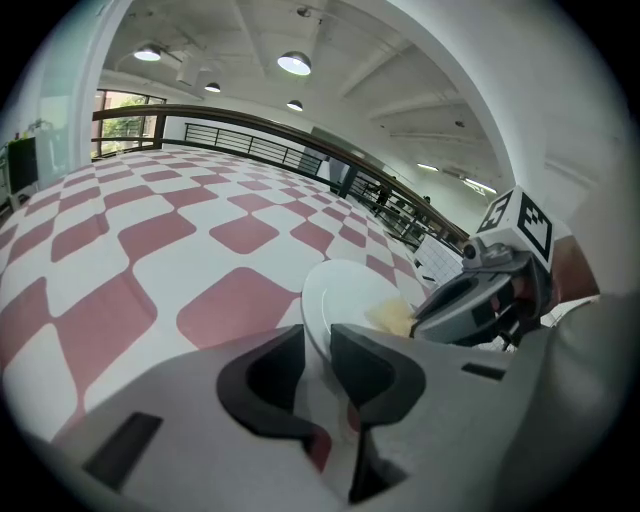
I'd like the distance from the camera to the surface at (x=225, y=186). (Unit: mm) about 275 mm
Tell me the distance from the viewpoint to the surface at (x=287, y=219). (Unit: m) about 0.262 m
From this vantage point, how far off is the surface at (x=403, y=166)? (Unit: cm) about 538.4 cm
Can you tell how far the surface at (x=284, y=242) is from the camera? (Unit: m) about 0.202 m
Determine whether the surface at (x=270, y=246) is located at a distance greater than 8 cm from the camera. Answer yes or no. yes
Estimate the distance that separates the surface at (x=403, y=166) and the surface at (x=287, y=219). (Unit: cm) about 725.9 cm
